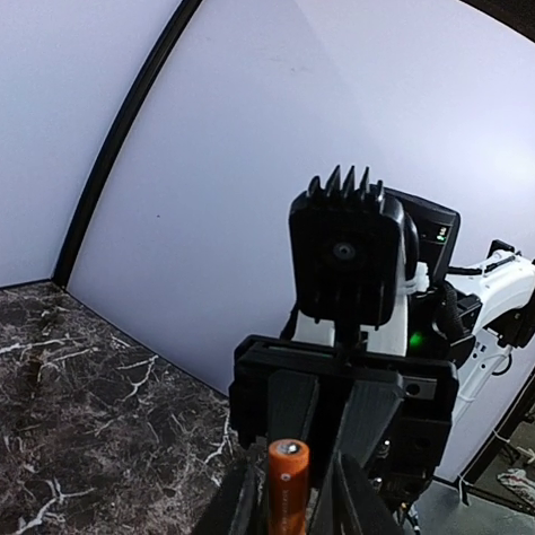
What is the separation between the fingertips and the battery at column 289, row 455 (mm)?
9
